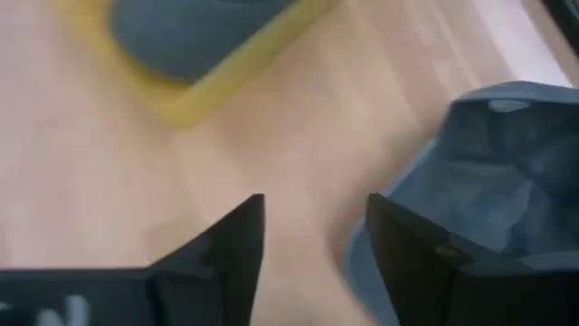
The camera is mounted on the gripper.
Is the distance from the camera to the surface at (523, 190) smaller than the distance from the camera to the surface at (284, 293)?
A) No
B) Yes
A)
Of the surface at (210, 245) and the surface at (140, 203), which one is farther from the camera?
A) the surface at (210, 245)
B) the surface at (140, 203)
B)
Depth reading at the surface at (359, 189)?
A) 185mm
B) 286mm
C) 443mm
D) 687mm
B)
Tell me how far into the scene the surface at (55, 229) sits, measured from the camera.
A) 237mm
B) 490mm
A)
